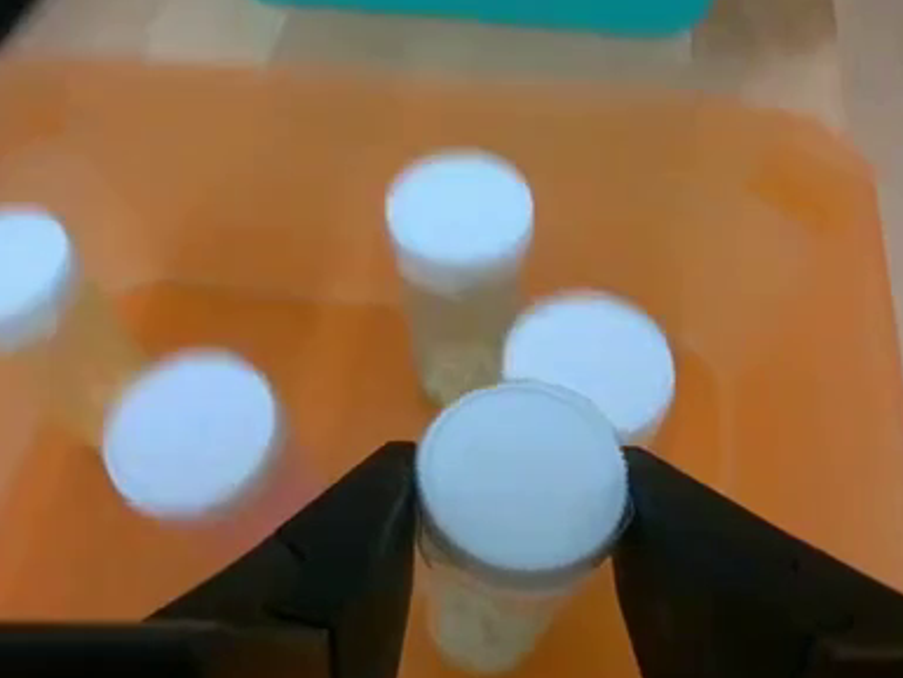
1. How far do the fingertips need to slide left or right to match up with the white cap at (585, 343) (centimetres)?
right 1.1 centimetres
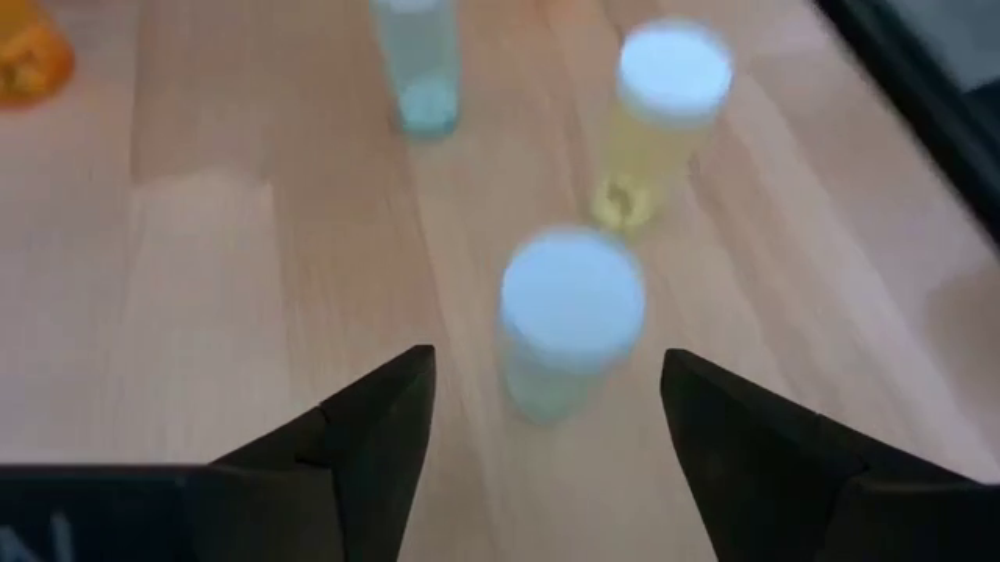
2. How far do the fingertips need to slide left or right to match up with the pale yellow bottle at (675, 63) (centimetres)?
right 2.9 centimetres
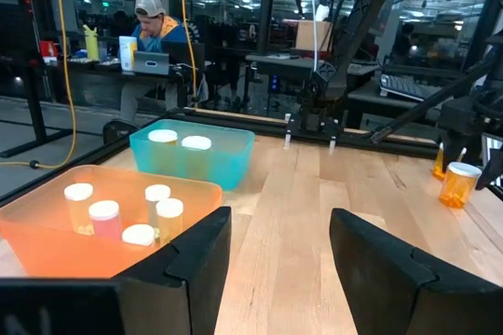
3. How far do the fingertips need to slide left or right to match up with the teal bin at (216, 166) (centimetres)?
left 7.0 centimetres
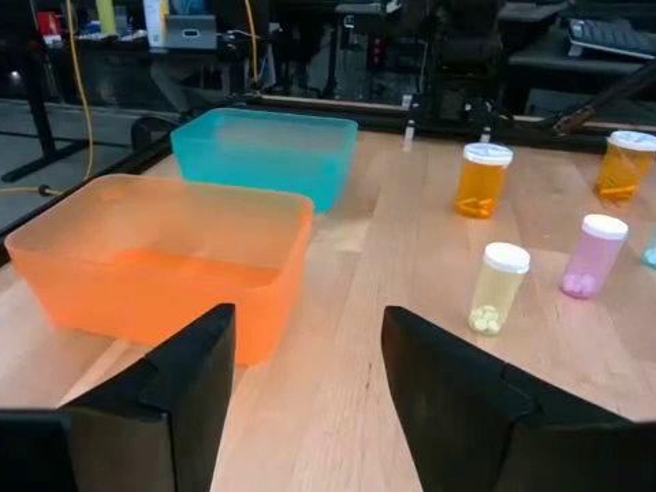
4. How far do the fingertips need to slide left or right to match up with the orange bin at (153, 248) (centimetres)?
left 11.4 centimetres
